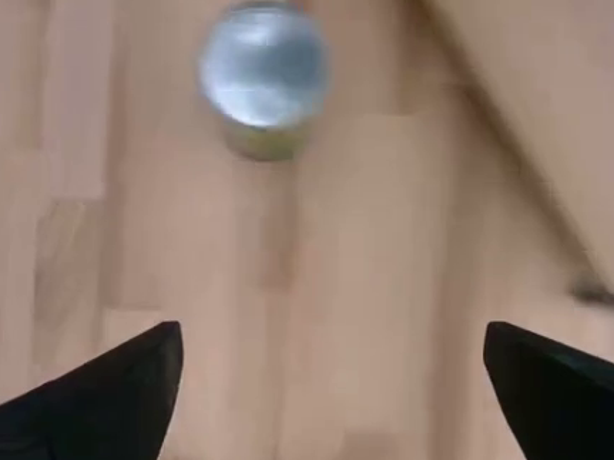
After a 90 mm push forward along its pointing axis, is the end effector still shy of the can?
yes
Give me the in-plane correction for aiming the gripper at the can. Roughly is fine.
28 mm left, 63 mm up
